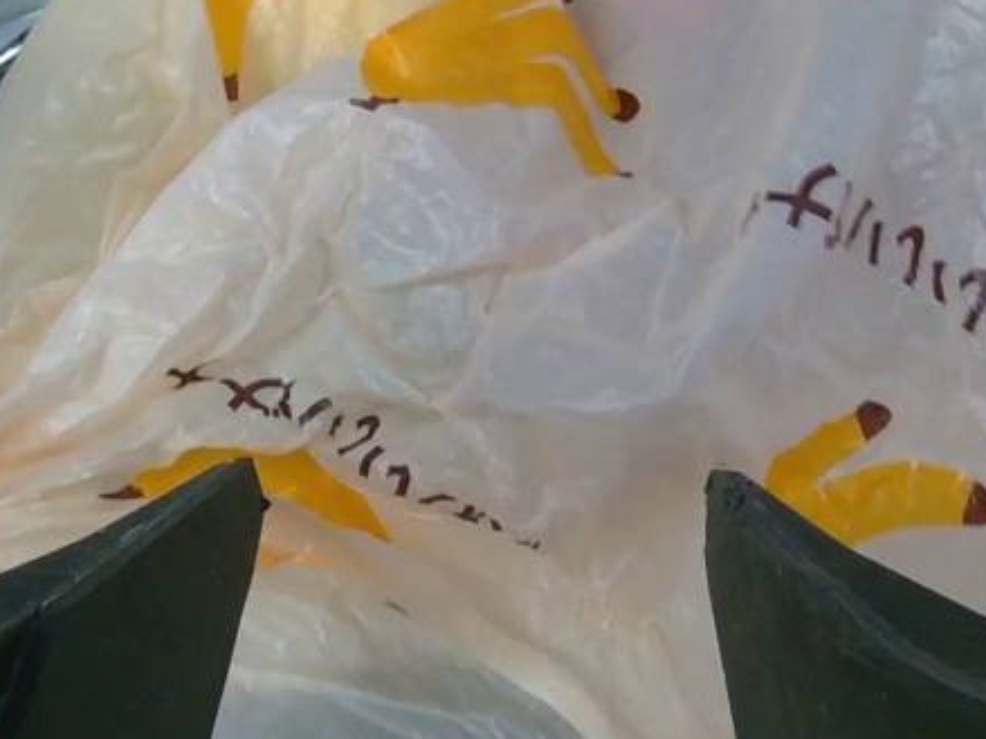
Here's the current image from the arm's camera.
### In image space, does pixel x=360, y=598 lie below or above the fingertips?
Below

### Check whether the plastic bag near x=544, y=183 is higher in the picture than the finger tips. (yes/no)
Yes

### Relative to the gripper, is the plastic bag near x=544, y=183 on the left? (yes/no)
No

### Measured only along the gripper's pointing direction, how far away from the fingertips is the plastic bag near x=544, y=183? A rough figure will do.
4 cm

